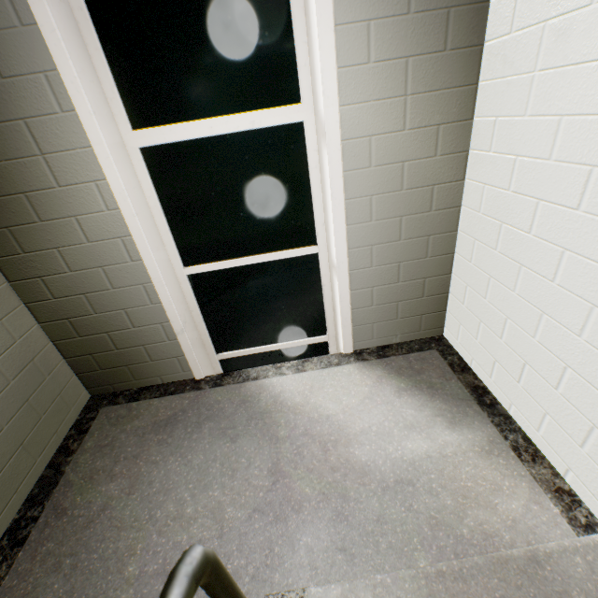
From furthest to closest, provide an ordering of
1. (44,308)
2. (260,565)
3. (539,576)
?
(44,308) → (260,565) → (539,576)

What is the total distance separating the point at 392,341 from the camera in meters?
2.52

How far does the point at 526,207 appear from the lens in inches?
57.5

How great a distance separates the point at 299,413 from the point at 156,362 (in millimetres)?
1220

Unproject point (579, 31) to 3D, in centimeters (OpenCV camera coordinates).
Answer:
(103, -98, 109)

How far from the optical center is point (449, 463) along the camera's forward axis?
5.41 feet

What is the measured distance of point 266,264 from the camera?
7.41ft

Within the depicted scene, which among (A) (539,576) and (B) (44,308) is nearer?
(A) (539,576)

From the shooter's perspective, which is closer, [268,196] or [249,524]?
[249,524]

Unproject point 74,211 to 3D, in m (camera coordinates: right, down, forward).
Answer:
(-1.33, -0.52, 1.76)

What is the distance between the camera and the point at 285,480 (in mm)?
1694

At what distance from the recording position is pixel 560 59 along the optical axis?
3.87ft

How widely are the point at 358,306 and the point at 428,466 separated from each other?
3.66ft

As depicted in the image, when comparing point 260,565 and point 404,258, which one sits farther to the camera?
point 404,258

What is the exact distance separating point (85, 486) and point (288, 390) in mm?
1377

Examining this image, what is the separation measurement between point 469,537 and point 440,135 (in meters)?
2.08

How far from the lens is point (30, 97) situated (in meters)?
1.48

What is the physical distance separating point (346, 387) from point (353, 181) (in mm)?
1419

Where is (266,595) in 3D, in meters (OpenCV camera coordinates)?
(-0.13, 1.16, 1.17)

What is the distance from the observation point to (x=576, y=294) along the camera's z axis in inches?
50.4

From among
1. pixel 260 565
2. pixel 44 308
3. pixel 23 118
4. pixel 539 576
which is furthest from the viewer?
pixel 44 308

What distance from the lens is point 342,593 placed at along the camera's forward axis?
3.74 ft

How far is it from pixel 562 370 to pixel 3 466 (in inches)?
119
